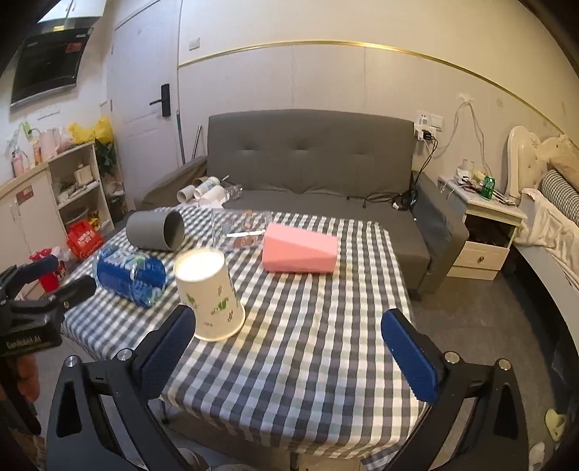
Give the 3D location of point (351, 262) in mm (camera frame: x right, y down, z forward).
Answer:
(93, 29, 332)

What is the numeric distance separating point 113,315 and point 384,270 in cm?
39.9

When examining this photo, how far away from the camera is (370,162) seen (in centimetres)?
101.9

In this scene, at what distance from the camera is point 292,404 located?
159 mm

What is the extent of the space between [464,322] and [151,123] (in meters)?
2.322

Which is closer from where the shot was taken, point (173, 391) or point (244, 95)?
point (173, 391)

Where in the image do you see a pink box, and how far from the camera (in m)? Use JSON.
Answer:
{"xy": [298, 251], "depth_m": 0.283}

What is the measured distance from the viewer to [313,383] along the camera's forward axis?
6.96 inches

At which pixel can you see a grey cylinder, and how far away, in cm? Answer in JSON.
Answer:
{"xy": [156, 230], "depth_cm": 32.0}

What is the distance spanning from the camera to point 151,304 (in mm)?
246

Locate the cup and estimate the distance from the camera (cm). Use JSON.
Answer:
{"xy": [212, 294], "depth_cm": 19.3}

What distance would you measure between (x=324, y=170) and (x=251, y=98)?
62.2 cm

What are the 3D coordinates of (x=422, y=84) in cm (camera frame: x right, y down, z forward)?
(71.8, -86.2, 82.0)

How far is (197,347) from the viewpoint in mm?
206

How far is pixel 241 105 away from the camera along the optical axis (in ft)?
3.687

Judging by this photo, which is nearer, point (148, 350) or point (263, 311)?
point (148, 350)

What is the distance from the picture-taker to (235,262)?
333 millimetres

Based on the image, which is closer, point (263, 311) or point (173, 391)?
point (173, 391)

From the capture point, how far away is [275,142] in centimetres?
109.7

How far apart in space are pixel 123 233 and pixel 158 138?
1.355 metres
